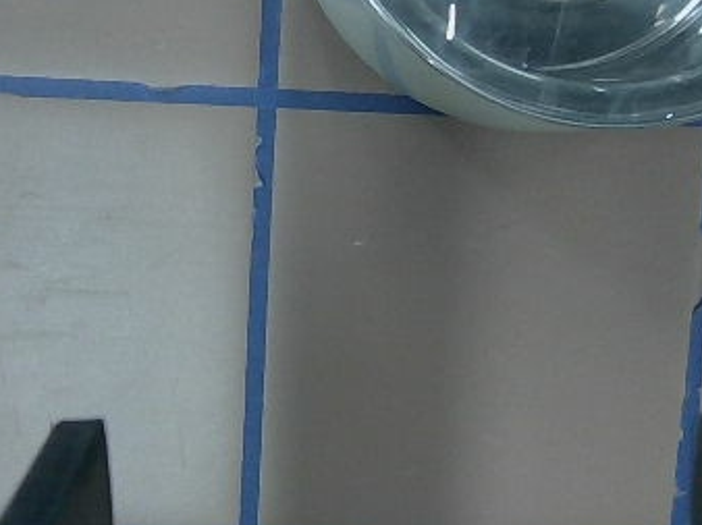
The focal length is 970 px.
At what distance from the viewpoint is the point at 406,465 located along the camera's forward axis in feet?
1.740

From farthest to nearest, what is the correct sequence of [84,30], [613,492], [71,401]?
[613,492], [71,401], [84,30]

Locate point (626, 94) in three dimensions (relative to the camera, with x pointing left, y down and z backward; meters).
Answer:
(-0.105, -0.065, -0.372)

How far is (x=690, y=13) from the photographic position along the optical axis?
1.370 ft

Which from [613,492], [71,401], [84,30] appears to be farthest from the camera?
[613,492]

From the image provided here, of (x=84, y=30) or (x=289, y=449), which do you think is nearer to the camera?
(x=84, y=30)

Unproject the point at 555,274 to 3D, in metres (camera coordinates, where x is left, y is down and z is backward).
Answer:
(-0.108, 0.006, -0.519)

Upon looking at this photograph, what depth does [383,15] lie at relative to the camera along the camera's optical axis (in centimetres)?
35.3

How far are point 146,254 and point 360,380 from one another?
0.428ft

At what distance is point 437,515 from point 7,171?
291 mm

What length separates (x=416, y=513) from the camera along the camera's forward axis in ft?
1.757

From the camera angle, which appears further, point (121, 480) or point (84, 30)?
point (121, 480)

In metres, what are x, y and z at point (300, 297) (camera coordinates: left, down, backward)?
(0.027, 0.018, -0.509)

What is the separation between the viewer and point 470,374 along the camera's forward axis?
20.65 inches

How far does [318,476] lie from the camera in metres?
0.527

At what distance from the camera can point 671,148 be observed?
0.512 metres

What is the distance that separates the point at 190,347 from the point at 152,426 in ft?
0.154

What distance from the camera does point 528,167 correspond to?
1.665 ft

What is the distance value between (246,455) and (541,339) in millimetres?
169

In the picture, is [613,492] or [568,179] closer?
[568,179]

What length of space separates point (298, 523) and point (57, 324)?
0.547 feet

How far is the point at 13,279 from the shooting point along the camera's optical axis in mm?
495

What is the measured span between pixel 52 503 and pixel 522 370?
1.404ft
